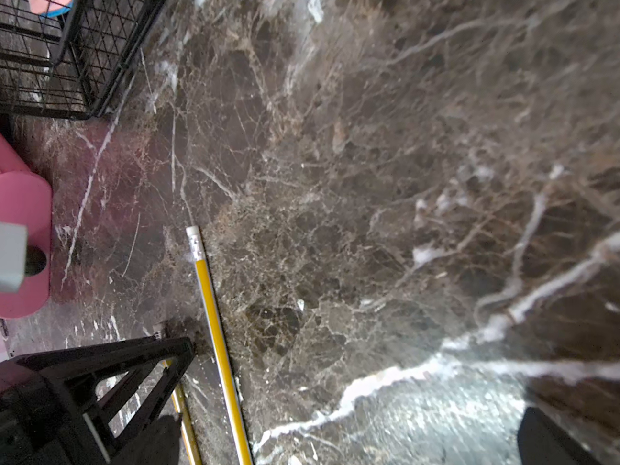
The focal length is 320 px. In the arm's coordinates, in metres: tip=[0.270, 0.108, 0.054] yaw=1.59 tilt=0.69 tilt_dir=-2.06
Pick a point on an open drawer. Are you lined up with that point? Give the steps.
Open drawer: pixel (18, 201)
Where the gripper would land, going straight down: (409, 371)
Offset right in the picture ≈ -0.390 m
Offset up in the picture ≈ 0.060 m
Picture right, in the arm's axes = (cos(yaw), sin(yaw)) = (cos(1.59), sin(1.59)) = (-0.019, 1.000)
Picture up, in the arm's axes = (-sin(yaw), cos(yaw)) = (-1.000, -0.019)
Move = offset right · picture right + offset up · picture up = -0.390 · (-0.019, 1.000) + 0.060 · (-1.000, -0.019) = (-0.053, -0.391) m
Goal = tip + move = (0.270, 0.108) + (-0.053, -0.391) = (0.217, -0.283) m
Distance to move = √((-0.053)² + (-0.391)²) = 0.395 m
Lined up (within 0.02 m)? 0.395 ≥ 0.02, so no
